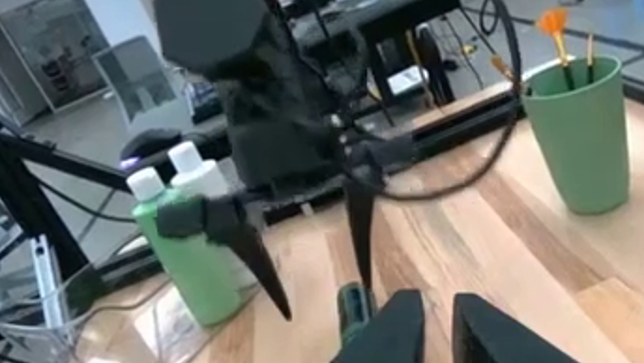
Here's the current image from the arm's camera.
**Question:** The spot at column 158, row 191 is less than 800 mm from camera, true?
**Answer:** Yes

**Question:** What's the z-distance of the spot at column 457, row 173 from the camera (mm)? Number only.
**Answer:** 724

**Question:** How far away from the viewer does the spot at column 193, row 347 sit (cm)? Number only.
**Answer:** 60.7

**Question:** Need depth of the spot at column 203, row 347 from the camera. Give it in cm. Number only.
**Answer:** 60.0

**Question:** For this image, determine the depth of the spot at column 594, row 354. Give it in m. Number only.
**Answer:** 0.381

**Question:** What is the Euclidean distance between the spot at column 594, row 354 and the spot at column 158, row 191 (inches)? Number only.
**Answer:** 16.2

